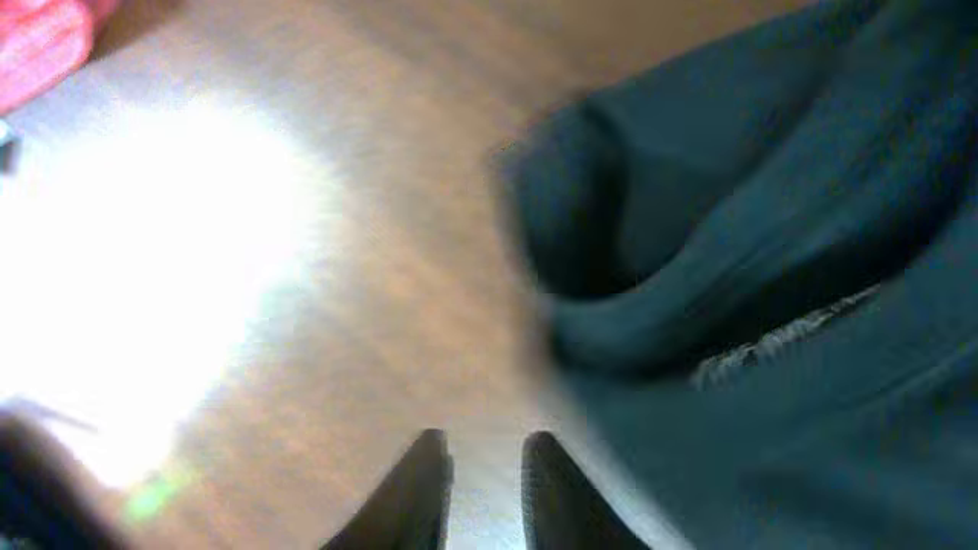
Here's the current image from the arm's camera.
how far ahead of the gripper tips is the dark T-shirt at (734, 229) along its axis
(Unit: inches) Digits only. 3.2
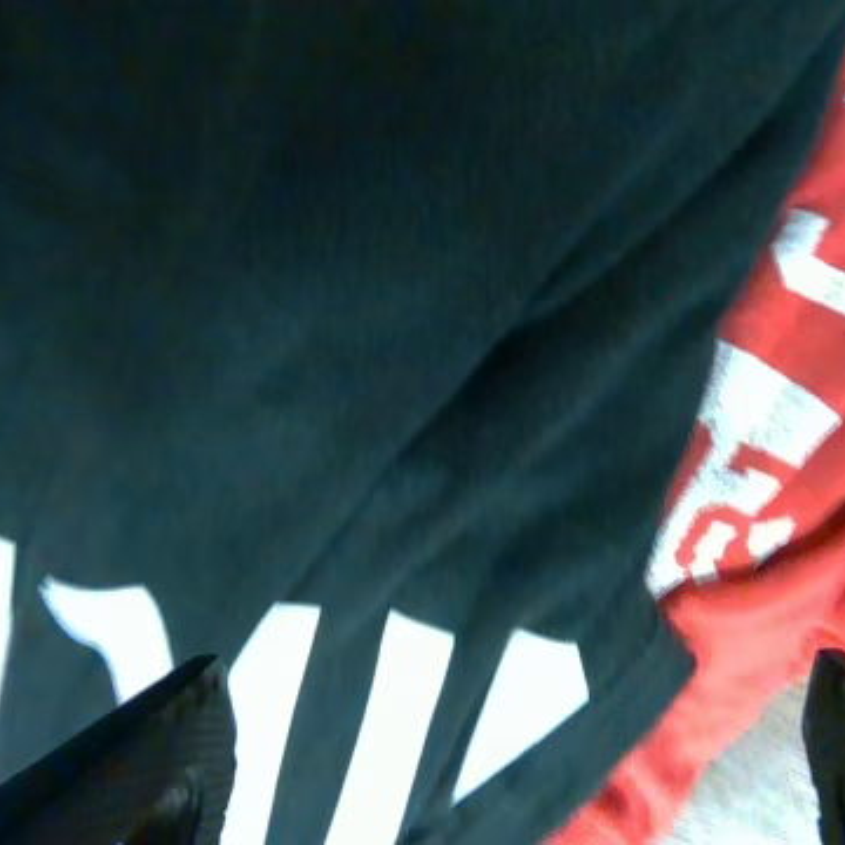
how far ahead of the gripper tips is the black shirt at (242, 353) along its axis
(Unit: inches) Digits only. 2.2
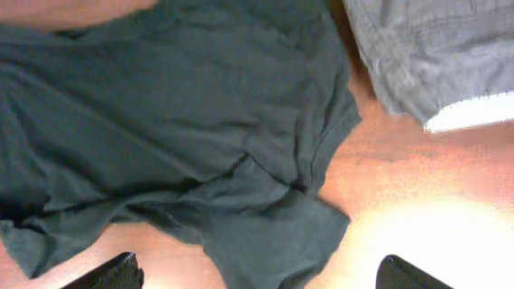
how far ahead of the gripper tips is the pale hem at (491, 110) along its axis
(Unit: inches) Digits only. 10.1
